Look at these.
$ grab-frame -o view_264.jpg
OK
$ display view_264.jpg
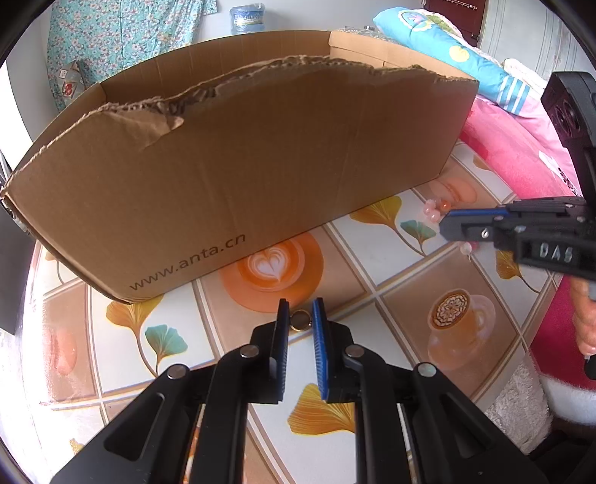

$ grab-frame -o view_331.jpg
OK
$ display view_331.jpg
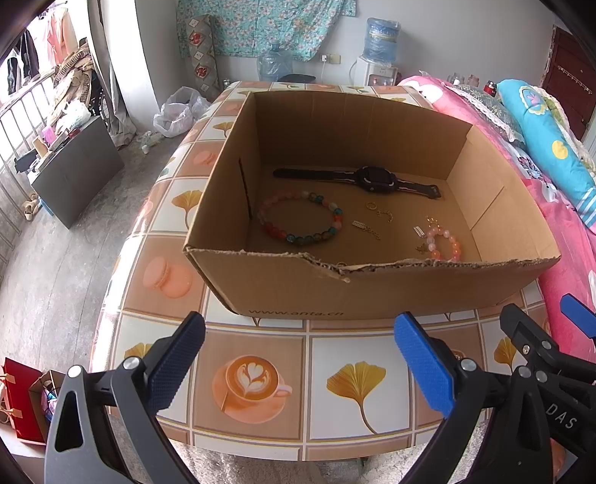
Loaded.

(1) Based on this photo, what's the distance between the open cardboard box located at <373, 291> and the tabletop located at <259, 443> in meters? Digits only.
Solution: 0.153
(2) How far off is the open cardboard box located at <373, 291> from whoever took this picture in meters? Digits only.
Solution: 0.135
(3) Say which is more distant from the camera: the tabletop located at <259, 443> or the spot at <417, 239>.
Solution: spot at <417, 239>
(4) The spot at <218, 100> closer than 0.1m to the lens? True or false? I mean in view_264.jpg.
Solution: True
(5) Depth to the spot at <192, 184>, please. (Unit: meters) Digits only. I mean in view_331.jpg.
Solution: 0.295
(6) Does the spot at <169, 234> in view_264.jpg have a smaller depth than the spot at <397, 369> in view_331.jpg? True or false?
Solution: True
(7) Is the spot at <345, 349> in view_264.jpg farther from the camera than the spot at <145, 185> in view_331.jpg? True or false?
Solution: False
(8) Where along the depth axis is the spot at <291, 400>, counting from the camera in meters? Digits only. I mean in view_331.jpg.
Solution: 0.159
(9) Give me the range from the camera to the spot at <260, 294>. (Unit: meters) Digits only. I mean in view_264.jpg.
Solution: 0.135
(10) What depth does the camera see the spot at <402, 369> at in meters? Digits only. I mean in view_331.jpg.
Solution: 0.172
